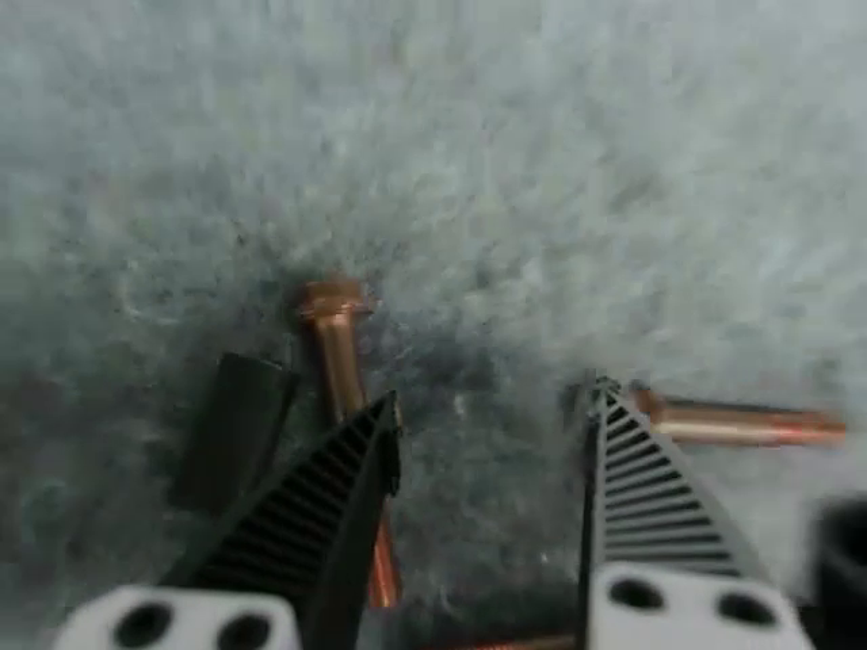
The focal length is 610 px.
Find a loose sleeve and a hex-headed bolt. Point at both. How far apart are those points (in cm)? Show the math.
Loose sleeve: at (237, 431), depth ≈ 12.8 cm
Hex-headed bolt: at (336, 352), depth ≈ 13.9 cm
Offset in the image plane ≈ 2.5 cm
Depth offset = 13.9 - 12.8 = 1.1 cm
Total distance = sqrt(offset in the image plane^2 + depth offset^2) = sqrt(2.5^2 + 1.1^2) = 2.7 cm
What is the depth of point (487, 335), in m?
0.158
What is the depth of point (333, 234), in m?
0.157
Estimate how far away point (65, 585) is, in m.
0.123
